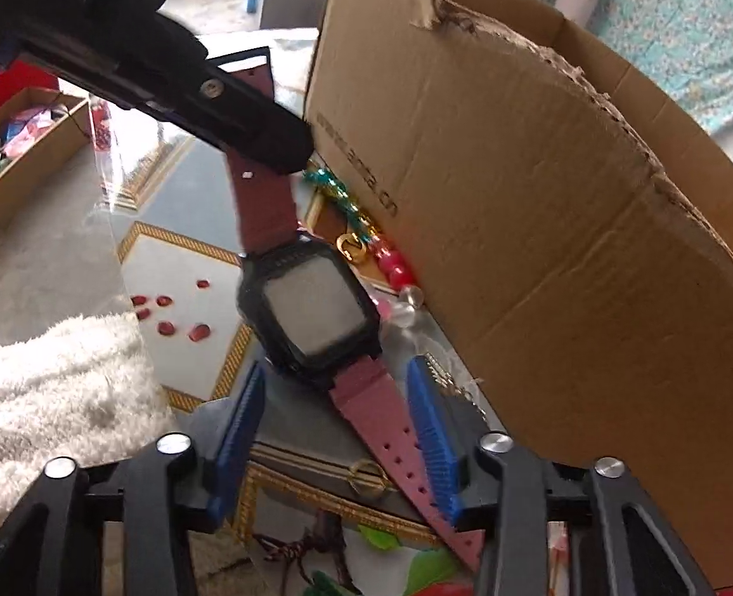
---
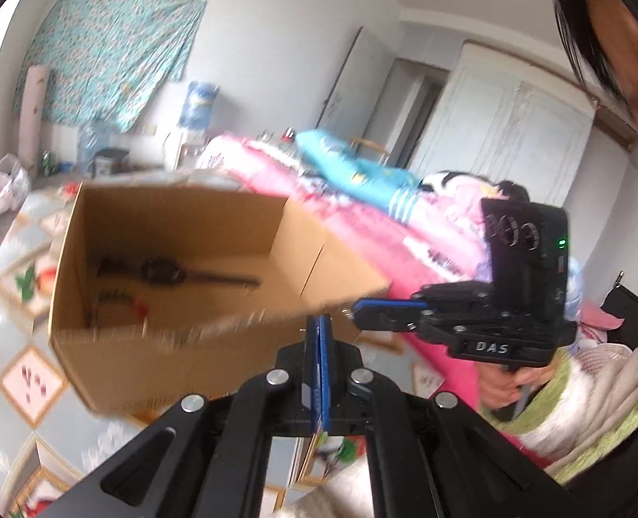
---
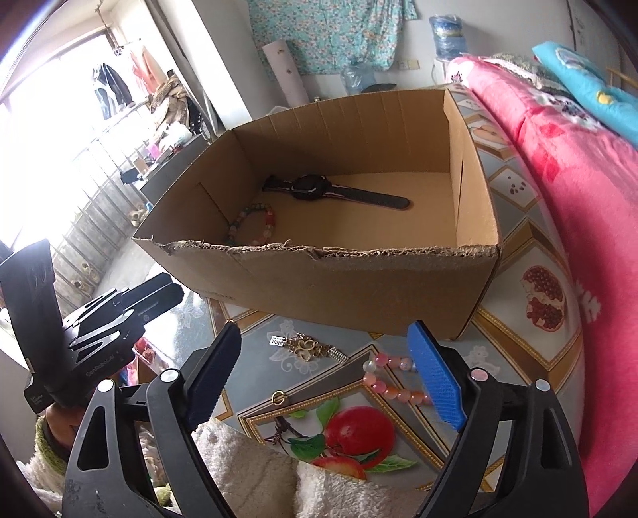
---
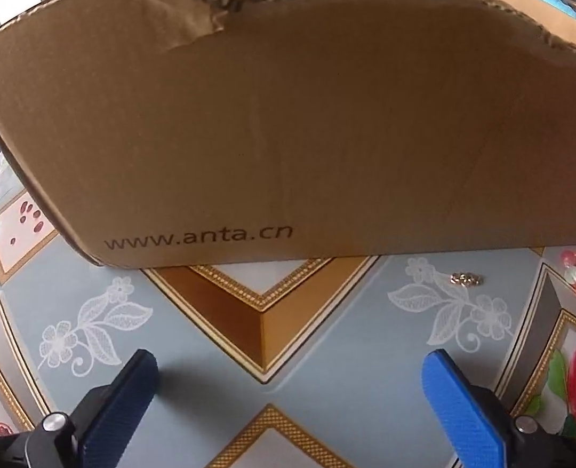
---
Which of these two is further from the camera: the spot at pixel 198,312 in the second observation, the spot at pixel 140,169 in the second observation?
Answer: spot at pixel 140,169 in the second observation
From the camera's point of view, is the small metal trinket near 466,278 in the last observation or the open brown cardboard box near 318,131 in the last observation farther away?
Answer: small metal trinket
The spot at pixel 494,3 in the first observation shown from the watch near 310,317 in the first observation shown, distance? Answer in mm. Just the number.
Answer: 263
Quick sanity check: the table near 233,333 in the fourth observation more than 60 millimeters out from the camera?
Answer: yep
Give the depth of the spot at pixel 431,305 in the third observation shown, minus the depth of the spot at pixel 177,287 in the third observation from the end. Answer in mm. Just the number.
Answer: -174
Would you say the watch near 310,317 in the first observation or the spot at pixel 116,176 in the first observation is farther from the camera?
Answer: spot at pixel 116,176 in the first observation
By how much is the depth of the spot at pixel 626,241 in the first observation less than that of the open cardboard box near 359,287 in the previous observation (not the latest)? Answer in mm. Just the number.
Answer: 35
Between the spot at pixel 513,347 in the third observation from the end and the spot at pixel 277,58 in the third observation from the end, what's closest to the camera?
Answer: spot at pixel 513,347 in the third observation from the end
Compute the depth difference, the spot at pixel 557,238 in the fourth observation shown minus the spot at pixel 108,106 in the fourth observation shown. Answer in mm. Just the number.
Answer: 63
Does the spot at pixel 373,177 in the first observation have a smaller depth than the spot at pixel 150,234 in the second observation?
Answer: yep
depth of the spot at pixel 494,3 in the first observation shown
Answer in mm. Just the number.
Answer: 215
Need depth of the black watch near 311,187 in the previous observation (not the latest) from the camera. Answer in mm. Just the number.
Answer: 305
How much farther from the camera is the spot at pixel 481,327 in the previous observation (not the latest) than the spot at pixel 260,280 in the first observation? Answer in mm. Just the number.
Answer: 26
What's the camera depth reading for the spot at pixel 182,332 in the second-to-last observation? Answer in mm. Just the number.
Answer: 249
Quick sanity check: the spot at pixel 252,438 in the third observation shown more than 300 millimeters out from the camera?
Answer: nope
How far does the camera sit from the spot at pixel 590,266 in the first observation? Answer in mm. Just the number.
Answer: 104
